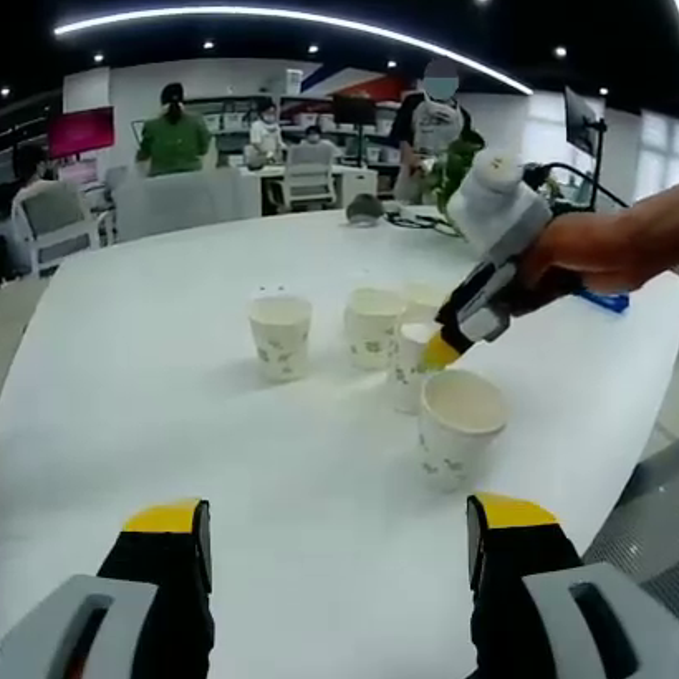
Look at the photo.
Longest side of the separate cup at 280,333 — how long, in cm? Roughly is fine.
11
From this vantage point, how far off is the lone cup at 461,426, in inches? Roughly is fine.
10
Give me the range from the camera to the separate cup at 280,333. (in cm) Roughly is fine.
37
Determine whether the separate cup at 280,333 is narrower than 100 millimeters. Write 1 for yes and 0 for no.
1
